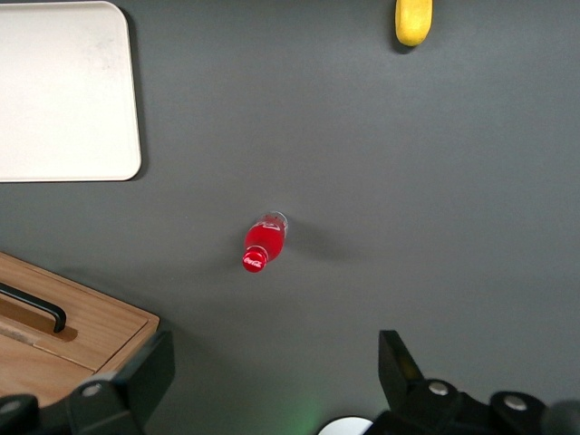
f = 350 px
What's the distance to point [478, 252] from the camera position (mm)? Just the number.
575
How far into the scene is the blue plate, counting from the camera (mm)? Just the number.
Can't see any blue plate
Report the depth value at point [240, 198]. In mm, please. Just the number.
582
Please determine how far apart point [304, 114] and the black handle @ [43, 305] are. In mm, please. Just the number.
479
